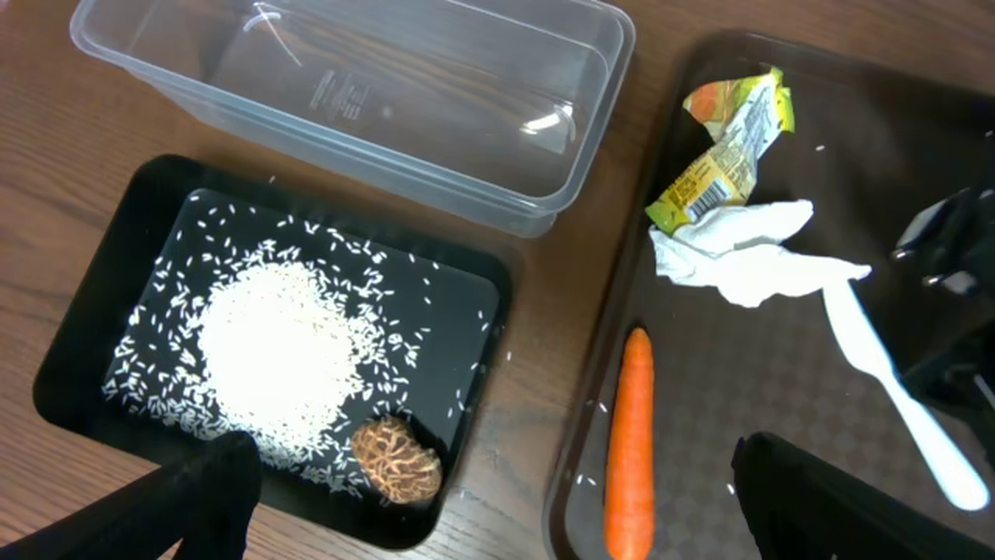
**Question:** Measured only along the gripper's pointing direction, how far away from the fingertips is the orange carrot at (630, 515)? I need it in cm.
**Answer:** 13.8 centimetres.

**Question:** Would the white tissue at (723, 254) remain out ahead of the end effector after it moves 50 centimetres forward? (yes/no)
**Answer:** No.

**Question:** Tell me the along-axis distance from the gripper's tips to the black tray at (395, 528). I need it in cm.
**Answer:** 14.8 centimetres.

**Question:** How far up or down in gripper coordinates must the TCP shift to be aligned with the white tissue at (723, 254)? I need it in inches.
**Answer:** Down 2.2 inches.

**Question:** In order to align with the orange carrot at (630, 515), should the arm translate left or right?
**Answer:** Right.

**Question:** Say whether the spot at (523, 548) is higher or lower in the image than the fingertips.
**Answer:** Lower.

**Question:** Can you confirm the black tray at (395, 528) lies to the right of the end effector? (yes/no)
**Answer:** No.

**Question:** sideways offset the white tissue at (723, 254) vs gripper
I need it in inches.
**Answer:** Right 5.7 inches.

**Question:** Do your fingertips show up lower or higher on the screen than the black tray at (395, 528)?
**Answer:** Higher.

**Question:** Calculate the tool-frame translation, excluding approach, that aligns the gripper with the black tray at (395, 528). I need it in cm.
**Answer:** Left 6.7 centimetres, down 21.0 centimetres.

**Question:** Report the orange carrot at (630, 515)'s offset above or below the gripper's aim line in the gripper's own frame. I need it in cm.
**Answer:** Down 18.6 centimetres.

